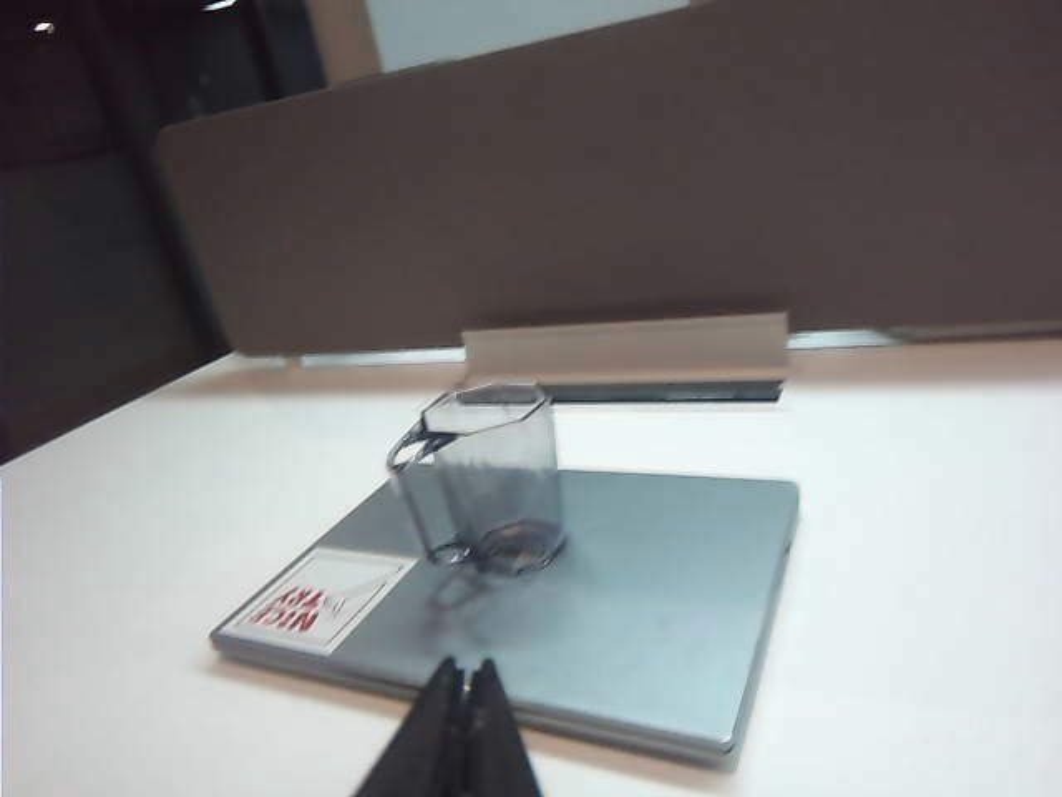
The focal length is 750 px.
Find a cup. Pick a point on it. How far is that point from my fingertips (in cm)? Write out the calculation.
Where the fingertips would meet: at (470, 689), depth ≈ 9.6 cm
Cup: at (473, 472), depth ≈ 43.6 cm
Ahead = object depth - fingertip depth = 43.6 - 9.6 = 34.0 cm
Right of the fingertips ≈ -3.0 cm
Down from the fingertips ≈ 0.7 cm
Distance = √(ahead² + right² + down²) = √(34.0² + (-3.0)² + 0.7²) = 34.1 cm
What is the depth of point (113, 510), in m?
0.728
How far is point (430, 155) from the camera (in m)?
0.825
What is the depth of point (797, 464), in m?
0.568
